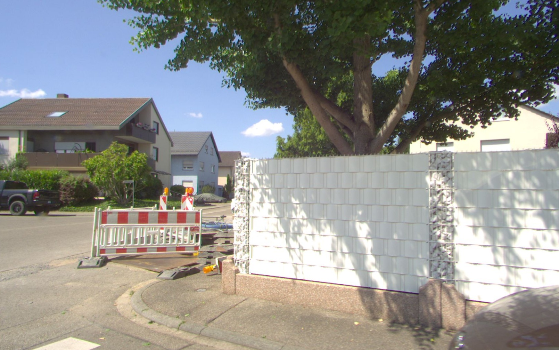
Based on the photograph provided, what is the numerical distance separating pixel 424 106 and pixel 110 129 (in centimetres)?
3138

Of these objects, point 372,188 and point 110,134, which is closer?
point 372,188

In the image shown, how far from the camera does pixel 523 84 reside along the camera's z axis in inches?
193

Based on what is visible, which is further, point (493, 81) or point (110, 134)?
point (110, 134)

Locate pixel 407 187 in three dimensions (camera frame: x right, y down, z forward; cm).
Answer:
(156, 15, 408)

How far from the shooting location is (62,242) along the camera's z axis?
9563 mm

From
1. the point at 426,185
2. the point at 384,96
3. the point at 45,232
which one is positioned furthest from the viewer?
the point at 45,232

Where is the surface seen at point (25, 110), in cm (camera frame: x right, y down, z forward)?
(-2464, -604, 3475)

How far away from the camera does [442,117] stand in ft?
20.5

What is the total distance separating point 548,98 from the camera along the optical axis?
18.2 feet

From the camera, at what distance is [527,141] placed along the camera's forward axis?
24.5 meters

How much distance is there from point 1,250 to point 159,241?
11.1ft

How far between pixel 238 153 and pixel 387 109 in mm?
68740

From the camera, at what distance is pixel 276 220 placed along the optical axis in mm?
4886

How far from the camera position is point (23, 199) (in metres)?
21.0

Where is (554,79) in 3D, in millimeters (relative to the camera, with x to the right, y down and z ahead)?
(4333, -1439, 5128)

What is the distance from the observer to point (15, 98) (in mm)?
36853

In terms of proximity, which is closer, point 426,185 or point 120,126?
point 426,185

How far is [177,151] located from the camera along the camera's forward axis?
166 ft

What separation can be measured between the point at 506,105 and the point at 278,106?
4.76 meters

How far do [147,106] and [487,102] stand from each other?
3591 centimetres

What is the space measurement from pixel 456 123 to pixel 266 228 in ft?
14.6

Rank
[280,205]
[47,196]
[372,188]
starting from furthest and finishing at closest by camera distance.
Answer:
[47,196]
[280,205]
[372,188]
